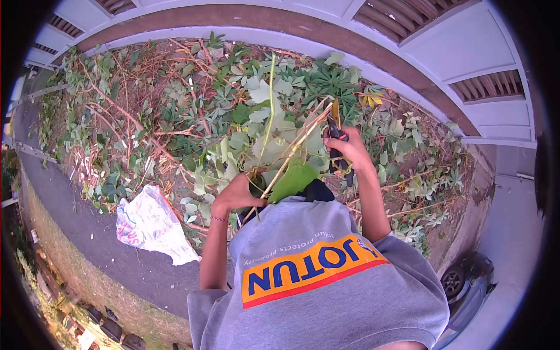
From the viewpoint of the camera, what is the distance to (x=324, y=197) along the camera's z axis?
0.433 meters

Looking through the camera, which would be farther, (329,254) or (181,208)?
(181,208)

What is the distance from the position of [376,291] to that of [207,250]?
1.165ft

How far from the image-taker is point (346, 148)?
12.59 inches

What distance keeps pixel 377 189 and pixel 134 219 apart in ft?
5.843

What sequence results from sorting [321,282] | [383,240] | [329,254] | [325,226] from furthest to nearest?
1. [383,240]
2. [325,226]
3. [329,254]
4. [321,282]

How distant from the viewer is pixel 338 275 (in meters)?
0.184

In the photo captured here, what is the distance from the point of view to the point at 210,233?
15.17 inches

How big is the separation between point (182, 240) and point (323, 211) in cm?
137.8

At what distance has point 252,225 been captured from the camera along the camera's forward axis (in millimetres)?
380

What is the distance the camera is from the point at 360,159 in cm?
31.8

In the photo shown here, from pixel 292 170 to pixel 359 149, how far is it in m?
0.146

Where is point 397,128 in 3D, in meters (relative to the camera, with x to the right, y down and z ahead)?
(1.120, -0.436, 1.334)

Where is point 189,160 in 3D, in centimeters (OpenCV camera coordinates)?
(-63.2, -11.6, 121.0)

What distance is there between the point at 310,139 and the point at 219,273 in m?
0.369

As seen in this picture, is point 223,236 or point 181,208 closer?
point 223,236

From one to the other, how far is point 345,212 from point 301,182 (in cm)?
12.8

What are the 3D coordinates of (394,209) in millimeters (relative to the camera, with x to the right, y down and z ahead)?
(1223, 338, 1523)

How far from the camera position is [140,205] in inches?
47.57

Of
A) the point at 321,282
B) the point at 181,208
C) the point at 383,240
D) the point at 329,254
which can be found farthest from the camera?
the point at 181,208

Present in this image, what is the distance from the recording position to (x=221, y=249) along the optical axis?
384 millimetres

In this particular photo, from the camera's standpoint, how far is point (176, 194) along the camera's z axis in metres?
1.338

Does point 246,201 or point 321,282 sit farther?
point 246,201
